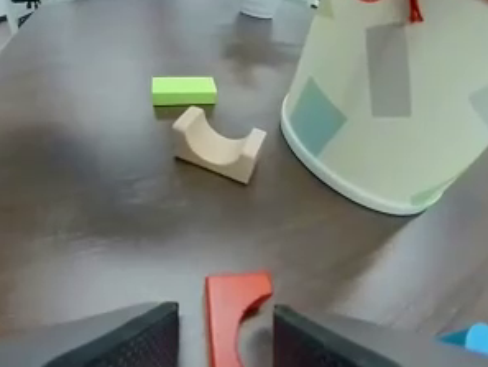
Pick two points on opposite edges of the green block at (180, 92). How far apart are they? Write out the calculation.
Physical size ≈ 6.0 cm
Edge pixels: (151, 92), (216, 92)
Apparent size = 216 − 151 = 65 px
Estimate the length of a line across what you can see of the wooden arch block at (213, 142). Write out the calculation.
Physical size ≈ 6.0 cm
Edge pixels: (172, 127), (255, 158)
Apparent size = √((255 − 172)² + (158 − 127)²) = 89 px
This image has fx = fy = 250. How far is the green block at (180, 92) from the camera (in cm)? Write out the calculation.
Distance from the camera = focal length × physical size ÷ apparent size = 250 × 6.0 ÷ 65 = 23.1 cm
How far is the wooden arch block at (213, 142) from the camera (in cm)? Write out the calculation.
Distance from the camera = focal length × physical size ÷ apparent size = 250 × 6.0 ÷ 89 = 16.9 cm
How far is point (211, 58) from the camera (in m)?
0.307
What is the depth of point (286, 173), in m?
0.190
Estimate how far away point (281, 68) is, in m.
0.317
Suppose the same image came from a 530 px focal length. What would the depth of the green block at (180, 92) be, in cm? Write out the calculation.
Distance from the camera = focal length × physical size ÷ apparent size = 530 × 6.0 ÷ 65 = 48.9 cm
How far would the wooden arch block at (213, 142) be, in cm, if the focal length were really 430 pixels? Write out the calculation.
Distance from the camera = focal length × physical size ÷ apparent size = 430 × 6.0 ÷ 89 = 29.0 cm
